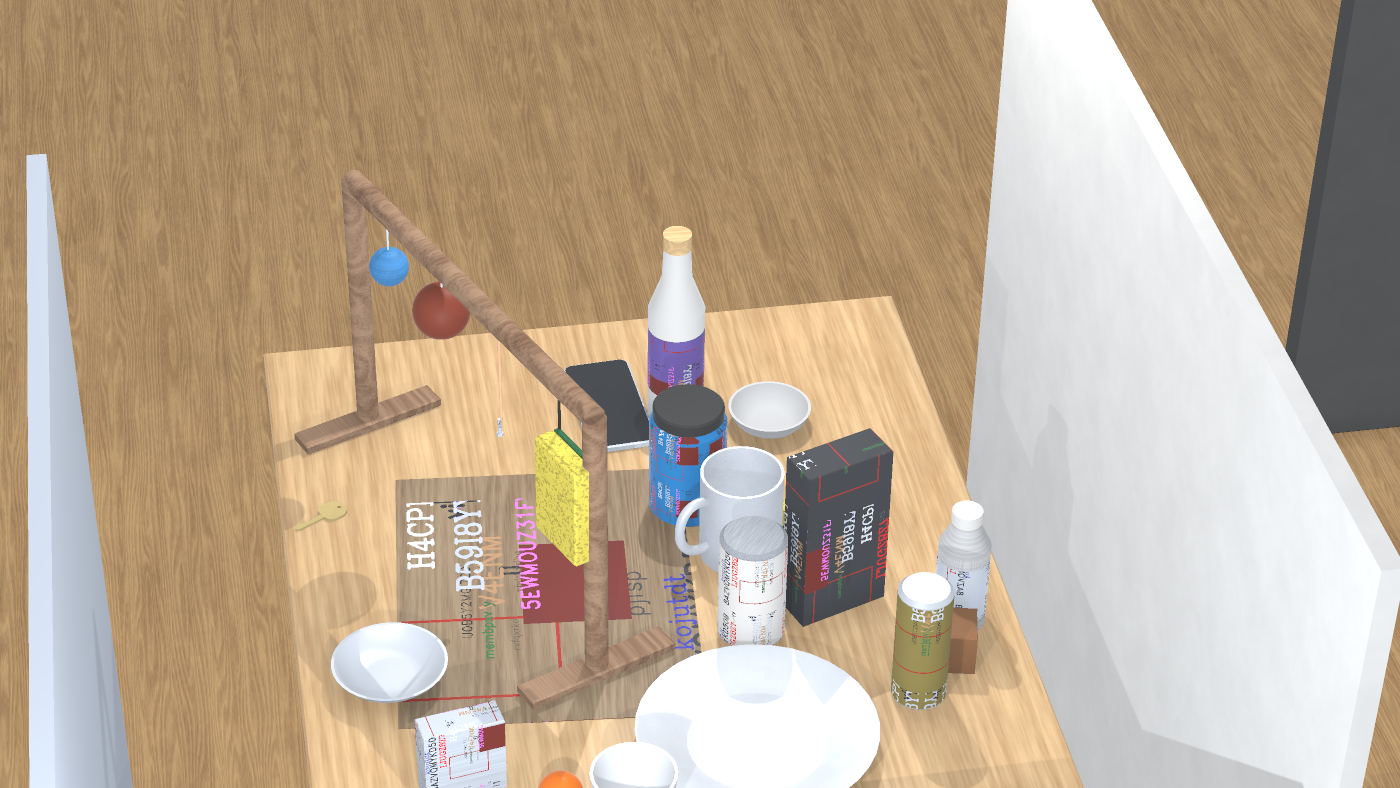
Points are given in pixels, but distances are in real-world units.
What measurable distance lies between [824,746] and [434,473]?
0.567m

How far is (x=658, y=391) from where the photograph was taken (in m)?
3.233

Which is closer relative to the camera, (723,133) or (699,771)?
(699,771)

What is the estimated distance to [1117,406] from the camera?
2.999m

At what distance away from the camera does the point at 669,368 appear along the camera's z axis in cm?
320.8

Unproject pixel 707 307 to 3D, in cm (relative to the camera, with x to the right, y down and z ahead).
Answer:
(1.2, -14.1, 499.8)

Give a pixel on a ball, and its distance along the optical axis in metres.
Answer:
[389,266], 3.040 metres

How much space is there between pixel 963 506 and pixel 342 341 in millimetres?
2143

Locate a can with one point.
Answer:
(752, 581)

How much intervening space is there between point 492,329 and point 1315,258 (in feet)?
6.581

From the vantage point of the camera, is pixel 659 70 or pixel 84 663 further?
pixel 659 70

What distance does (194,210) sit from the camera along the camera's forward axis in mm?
5204

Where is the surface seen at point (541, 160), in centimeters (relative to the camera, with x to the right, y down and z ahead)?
(-27.7, -40.8, 534.3)

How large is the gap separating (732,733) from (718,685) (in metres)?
0.063

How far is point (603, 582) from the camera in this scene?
2869mm

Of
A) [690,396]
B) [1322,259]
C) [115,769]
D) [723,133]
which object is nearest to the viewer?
[690,396]

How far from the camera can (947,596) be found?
2842 mm

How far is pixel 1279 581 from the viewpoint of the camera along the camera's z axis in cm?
257.2

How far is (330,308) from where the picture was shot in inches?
196.13
